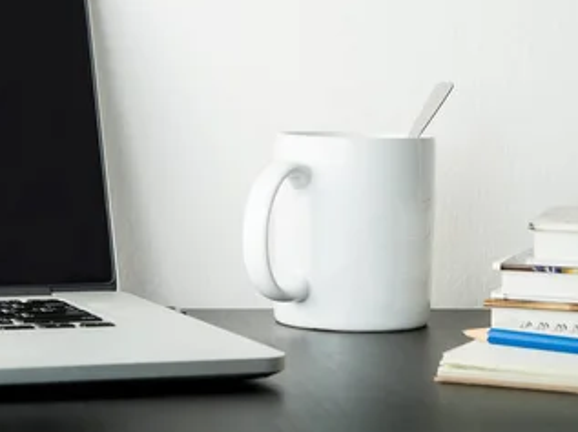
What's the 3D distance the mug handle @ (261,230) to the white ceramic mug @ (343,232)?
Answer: roughly 4.7cm
